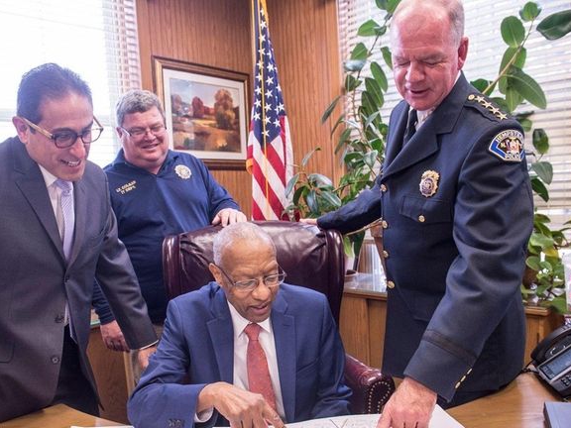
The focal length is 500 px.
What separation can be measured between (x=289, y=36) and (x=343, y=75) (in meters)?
0.56

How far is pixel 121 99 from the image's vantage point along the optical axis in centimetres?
217

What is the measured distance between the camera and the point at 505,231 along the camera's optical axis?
100 cm

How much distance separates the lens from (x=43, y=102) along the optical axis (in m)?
1.22

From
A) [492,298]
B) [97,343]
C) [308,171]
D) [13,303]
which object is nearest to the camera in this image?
[492,298]

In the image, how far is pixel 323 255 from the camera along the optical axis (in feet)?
6.14

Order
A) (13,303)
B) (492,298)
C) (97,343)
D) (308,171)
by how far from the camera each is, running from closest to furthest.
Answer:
(492,298) → (13,303) → (97,343) → (308,171)

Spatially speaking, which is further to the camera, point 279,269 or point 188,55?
point 188,55

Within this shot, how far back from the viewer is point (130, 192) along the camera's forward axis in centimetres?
217

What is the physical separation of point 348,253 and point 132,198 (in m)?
1.29

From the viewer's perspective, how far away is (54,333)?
4.30 feet

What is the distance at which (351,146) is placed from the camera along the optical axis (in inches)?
132

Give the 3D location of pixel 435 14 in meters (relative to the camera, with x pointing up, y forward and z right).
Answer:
(0.42, 1.09, 0.32)

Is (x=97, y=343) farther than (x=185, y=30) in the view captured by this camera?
No

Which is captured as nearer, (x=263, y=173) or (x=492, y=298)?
(x=492, y=298)

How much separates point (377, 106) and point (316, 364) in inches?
85.6

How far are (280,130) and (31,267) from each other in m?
2.19

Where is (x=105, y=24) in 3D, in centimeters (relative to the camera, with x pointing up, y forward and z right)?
(115, 299, -109)

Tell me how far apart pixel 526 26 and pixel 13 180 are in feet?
8.87

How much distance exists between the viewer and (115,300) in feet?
5.25

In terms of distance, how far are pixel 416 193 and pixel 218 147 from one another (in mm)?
2515

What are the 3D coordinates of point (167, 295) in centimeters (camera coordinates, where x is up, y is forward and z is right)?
(-33, 201, -48)

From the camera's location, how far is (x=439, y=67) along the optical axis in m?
1.14
